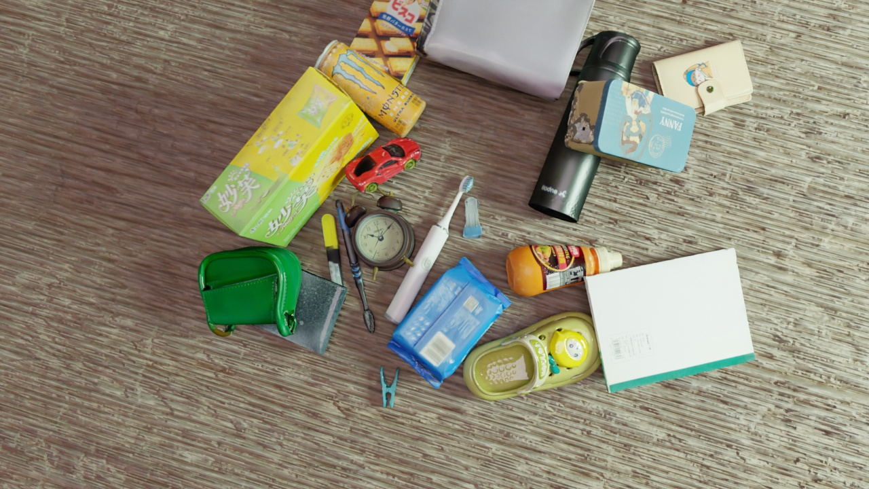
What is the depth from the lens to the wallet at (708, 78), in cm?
82.2
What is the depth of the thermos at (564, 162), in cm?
81.7
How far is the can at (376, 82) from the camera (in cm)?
82.4
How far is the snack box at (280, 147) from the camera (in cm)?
78.7
